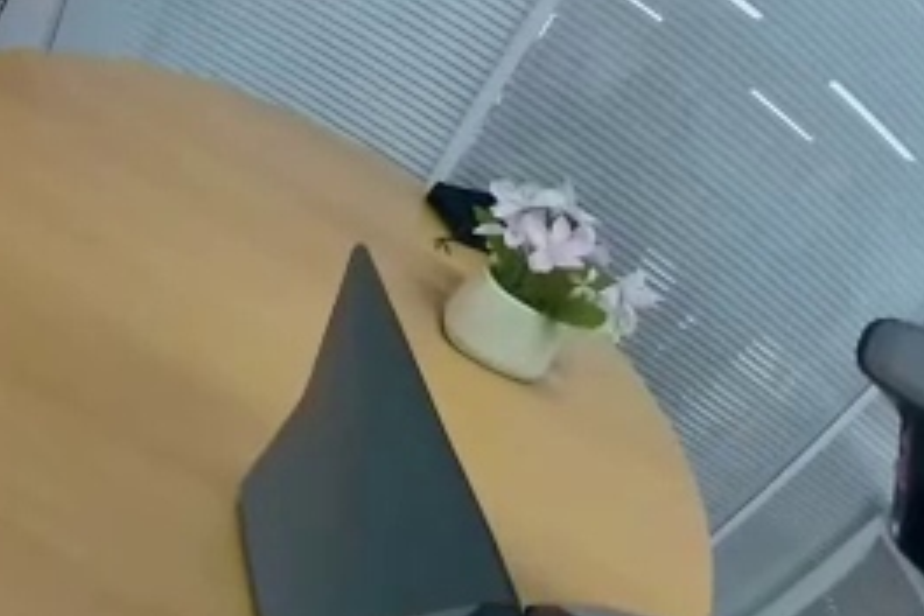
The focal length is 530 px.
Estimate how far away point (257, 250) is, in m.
0.46
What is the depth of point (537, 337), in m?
0.53
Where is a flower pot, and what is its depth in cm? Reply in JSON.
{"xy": [488, 320], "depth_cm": 51.7}
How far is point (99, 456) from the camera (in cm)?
22.2
